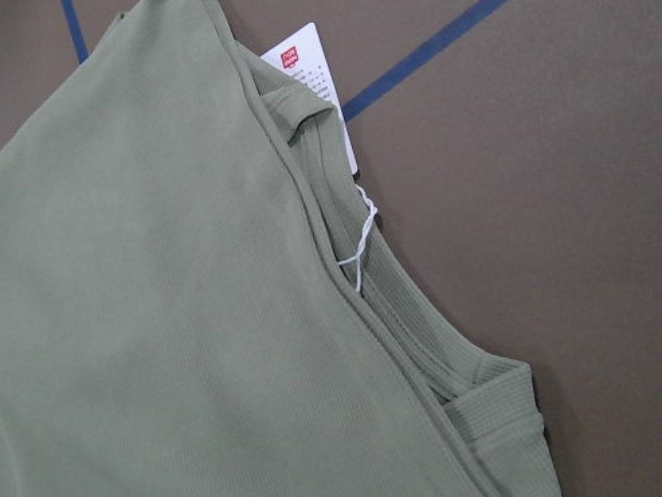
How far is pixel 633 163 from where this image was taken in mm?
255

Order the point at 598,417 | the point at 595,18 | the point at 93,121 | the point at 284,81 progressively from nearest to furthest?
the point at 598,417 < the point at 595,18 < the point at 284,81 < the point at 93,121

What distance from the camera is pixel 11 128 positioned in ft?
1.600

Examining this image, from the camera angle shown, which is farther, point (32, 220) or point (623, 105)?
point (32, 220)

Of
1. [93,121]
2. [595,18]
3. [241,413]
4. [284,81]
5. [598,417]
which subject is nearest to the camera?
[598,417]

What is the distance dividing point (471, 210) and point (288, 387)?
0.124 m

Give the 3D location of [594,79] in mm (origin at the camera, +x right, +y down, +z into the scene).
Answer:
(112, -72, 270)

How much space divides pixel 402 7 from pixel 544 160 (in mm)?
116

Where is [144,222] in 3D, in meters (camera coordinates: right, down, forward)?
(-0.118, -0.017, 0.388)

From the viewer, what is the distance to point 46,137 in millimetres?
459

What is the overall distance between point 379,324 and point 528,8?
16.1 centimetres

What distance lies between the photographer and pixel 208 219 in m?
0.360

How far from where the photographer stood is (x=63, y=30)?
478mm

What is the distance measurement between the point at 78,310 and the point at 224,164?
140 millimetres

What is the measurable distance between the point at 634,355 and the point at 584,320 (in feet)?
0.072

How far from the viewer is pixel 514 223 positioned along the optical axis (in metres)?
0.273

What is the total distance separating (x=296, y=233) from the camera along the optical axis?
1.061 feet

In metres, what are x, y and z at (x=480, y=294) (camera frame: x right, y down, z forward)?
(0.065, 0.020, 0.275)

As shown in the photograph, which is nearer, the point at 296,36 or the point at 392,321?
the point at 392,321

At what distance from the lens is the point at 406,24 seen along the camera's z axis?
322mm

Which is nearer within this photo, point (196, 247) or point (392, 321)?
point (392, 321)

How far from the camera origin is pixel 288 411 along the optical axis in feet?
1.006

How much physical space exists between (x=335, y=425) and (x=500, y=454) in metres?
0.078
